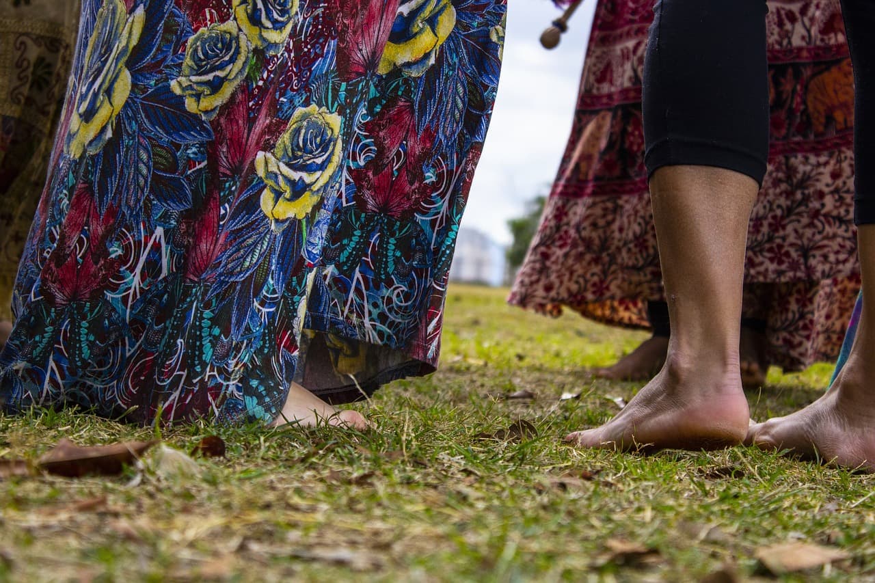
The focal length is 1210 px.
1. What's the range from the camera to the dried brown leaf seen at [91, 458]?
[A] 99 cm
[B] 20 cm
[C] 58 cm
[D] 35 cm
A
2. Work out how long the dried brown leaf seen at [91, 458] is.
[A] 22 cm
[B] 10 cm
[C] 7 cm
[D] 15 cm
B
